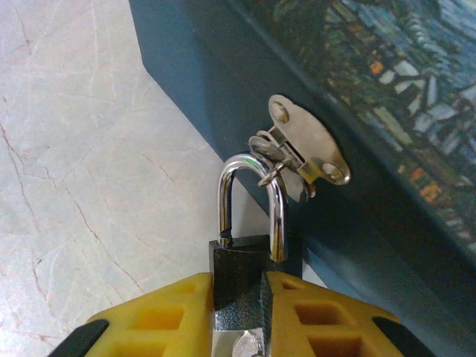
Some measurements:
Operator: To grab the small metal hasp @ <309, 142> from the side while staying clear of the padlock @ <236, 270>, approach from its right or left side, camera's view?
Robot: Right.
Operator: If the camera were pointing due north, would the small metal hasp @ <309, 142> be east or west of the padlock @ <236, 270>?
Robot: East.
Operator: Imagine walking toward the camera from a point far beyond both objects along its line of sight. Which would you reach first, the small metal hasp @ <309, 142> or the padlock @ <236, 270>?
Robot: The padlock.
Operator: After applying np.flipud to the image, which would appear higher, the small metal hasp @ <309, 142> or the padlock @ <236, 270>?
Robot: The padlock.
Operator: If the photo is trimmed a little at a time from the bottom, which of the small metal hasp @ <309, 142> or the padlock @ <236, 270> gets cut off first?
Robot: The padlock.
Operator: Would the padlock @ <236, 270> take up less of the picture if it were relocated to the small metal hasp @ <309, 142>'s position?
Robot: No.
